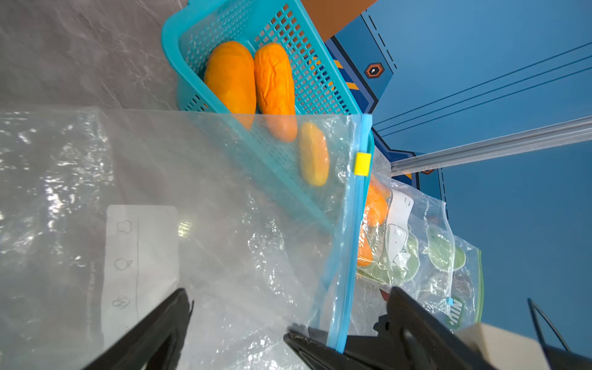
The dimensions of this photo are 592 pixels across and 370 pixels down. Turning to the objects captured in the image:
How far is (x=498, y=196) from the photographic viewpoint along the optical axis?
2.087 ft

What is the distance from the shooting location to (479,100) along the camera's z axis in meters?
0.551

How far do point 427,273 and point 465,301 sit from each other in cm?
9.1

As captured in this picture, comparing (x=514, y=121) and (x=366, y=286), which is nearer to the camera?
(x=366, y=286)

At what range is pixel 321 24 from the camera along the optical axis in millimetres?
452

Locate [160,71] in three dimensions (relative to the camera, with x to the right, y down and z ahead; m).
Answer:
(-0.166, -0.133, 0.267)

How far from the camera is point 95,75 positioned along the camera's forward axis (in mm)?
220

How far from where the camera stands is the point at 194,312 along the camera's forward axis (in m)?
0.236

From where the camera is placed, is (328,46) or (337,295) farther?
(328,46)

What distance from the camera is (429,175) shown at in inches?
31.34

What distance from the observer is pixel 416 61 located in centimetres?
49.0

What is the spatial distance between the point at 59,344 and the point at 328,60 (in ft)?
1.537

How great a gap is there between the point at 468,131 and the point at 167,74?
82.6 cm

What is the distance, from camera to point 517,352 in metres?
0.079

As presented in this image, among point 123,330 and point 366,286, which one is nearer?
point 123,330

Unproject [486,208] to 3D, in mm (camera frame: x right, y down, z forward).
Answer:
(613, 79, 645)

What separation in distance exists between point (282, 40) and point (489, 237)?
76.6cm
